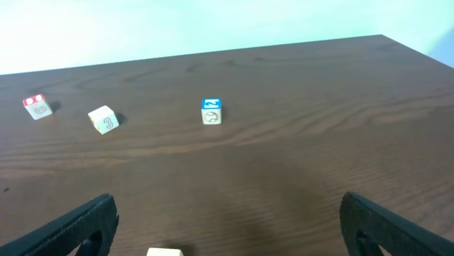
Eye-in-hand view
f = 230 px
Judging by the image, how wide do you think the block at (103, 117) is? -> 3.3 cm.
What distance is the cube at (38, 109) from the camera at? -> 39.7 cm.
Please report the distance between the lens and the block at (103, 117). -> 35.1 cm.
